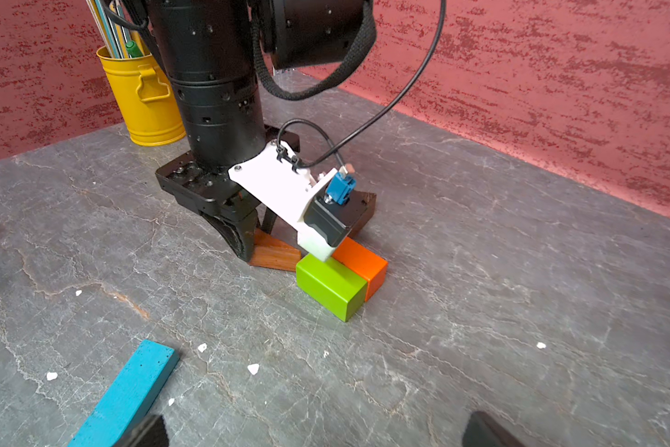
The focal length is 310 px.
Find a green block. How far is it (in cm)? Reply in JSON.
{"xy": [329, 282], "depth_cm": 27.0}
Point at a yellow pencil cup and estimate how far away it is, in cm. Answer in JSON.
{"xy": [136, 77], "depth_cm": 42.4}
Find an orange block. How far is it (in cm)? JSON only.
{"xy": [351, 254], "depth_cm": 29.2}
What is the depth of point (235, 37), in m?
0.183
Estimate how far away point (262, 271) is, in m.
0.318
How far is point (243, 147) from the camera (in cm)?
22.0
